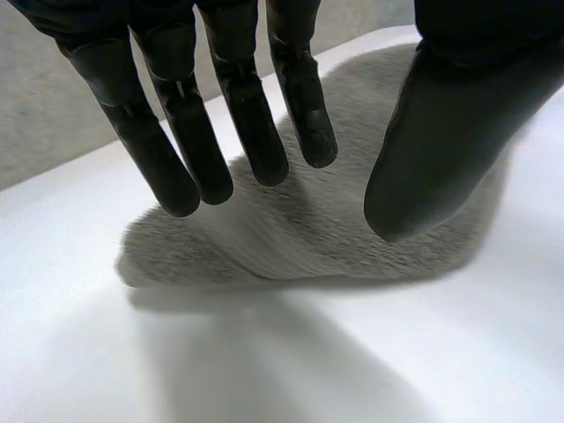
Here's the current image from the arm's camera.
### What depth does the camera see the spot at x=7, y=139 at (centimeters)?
~57.3 centimeters

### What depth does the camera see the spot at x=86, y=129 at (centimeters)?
~63.2 centimeters

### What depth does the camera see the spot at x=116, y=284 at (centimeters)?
~31.6 centimeters

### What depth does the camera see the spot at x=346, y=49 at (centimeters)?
~80.6 centimeters

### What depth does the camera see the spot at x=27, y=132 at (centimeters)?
~58.5 centimeters

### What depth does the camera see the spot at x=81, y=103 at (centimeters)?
~61.5 centimeters

